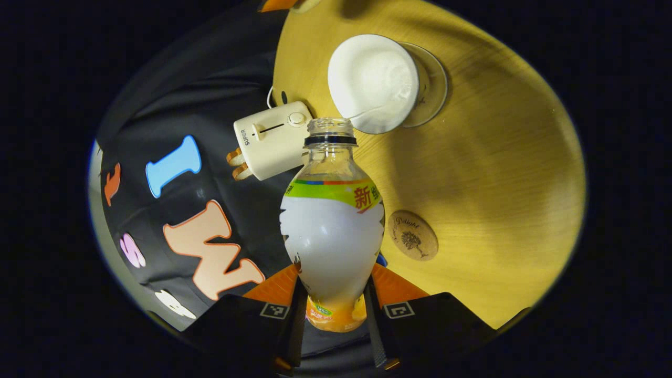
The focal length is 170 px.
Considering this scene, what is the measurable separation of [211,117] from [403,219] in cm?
79.2

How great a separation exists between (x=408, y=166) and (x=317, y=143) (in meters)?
0.149

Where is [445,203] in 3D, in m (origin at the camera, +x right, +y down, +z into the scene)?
(0.130, 0.015, 0.171)

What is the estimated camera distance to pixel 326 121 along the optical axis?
0.095 m

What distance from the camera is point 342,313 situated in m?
0.105

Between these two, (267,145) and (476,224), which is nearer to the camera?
(476,224)

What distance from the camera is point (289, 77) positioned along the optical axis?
0.369 metres

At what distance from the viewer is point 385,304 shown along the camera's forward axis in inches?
2.83

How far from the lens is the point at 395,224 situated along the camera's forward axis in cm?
28.7

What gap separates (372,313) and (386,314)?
0.013 m

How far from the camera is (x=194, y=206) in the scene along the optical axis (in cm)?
46.9

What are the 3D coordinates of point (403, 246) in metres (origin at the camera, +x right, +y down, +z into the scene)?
(0.128, 0.117, 0.290)

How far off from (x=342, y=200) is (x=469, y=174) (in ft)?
0.453

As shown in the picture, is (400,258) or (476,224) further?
(400,258)

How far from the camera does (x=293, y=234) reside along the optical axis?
8.4cm

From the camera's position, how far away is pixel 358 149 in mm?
285

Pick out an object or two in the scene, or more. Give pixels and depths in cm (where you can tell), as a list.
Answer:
- round cork coaster [413, 234]: 24.7 cm
- white teacup [374, 81]
- clear water bottle [332, 226]

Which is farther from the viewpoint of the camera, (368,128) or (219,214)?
(219,214)
